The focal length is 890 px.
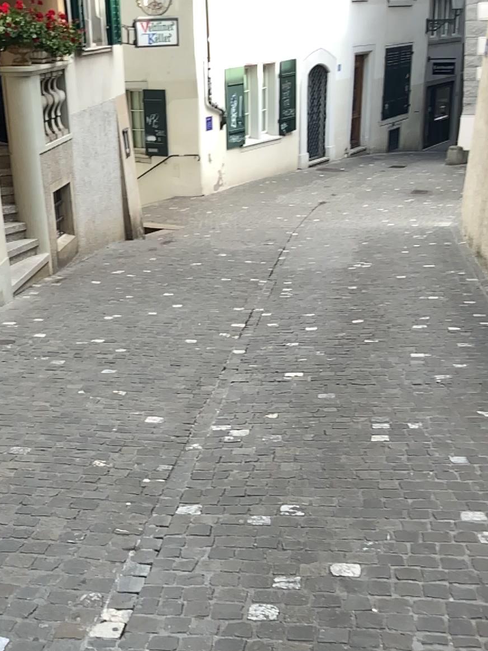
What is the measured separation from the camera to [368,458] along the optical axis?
4.22 meters

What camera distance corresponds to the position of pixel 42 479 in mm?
3965

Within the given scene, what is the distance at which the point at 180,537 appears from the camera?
3414mm

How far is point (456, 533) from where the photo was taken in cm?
342

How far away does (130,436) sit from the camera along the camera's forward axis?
14.8 feet

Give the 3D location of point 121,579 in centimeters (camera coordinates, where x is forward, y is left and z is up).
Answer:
(309, 43, -90)

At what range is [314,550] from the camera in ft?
10.8

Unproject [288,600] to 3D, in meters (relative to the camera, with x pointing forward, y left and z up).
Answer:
(2.94, -0.15, -0.92)

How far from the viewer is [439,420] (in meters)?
4.69

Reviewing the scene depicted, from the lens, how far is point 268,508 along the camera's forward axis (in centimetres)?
368

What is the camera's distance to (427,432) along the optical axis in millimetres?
4522
